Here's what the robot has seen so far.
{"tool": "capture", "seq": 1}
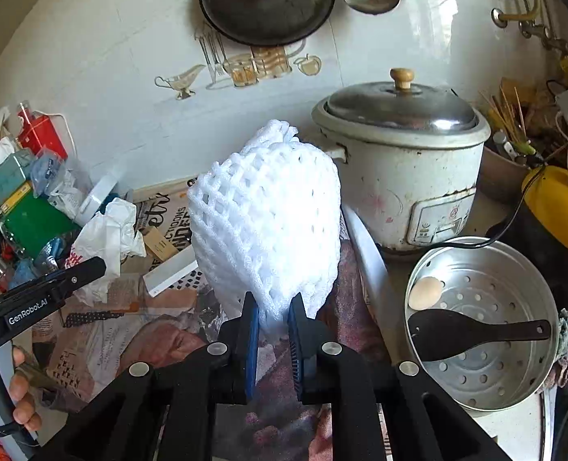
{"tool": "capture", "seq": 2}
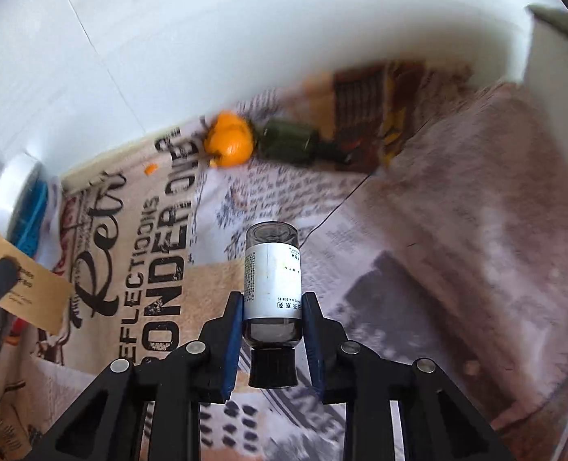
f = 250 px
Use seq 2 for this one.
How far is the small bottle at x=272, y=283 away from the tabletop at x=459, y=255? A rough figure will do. 14 centimetres.
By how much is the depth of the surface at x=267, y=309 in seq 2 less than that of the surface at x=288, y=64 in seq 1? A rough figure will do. 32 centimetres.
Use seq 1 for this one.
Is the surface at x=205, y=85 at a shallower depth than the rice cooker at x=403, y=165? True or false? False.
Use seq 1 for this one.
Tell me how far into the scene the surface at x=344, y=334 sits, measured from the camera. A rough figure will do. 25 centimetres.
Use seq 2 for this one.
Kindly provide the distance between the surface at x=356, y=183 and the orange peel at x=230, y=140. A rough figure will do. 13 centimetres.
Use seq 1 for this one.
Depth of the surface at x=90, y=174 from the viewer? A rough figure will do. 61 centimetres.
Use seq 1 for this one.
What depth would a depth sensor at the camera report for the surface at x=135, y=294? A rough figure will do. 39 centimetres.
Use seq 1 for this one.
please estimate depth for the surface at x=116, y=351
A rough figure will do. 31 centimetres.
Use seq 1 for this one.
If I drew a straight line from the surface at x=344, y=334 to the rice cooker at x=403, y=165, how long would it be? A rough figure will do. 19 centimetres.
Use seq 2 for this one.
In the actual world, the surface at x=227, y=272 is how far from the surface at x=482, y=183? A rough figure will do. 21 centimetres.
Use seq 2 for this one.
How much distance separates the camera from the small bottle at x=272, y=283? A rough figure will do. 10 centimetres.
